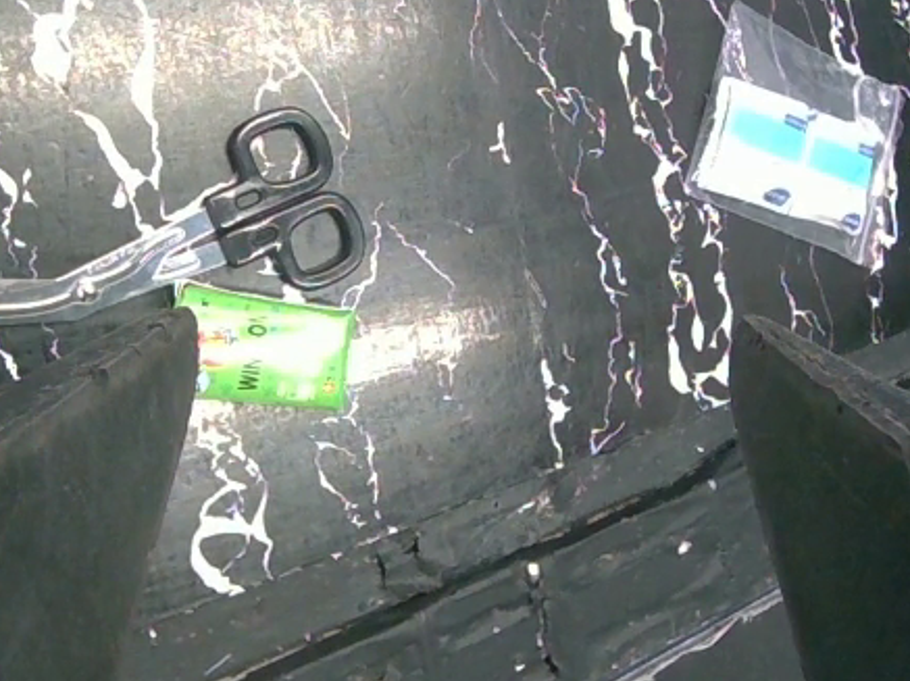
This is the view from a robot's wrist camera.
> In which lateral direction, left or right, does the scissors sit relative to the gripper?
left
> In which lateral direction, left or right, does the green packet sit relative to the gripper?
left
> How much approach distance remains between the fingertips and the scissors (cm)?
10.7
